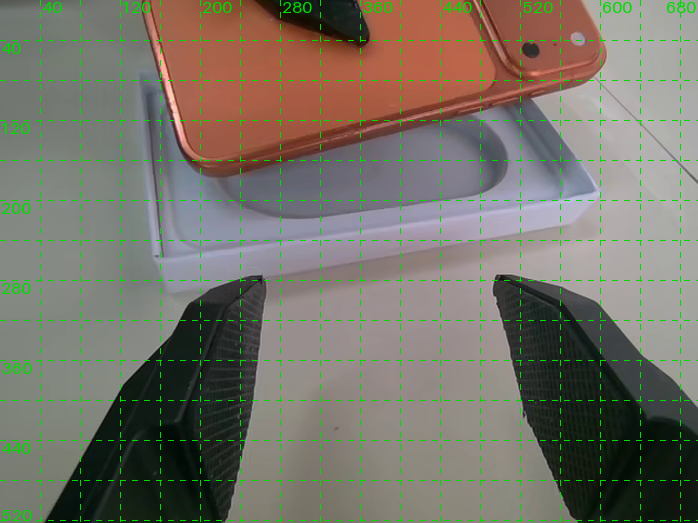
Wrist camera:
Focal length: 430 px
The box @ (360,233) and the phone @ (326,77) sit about 56 mm from each other.
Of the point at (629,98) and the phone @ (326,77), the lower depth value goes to the phone @ (326,77).
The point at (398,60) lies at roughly 159 mm from the camera.
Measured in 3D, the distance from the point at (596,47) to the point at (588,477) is 173 mm.
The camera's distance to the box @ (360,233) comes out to 159 mm.
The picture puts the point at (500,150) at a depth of 215 mm.
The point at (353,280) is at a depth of 160 mm.
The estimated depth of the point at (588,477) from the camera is 65 mm.
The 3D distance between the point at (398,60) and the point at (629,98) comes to 197 mm.
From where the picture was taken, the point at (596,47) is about 172 mm away.
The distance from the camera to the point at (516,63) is 166 mm.
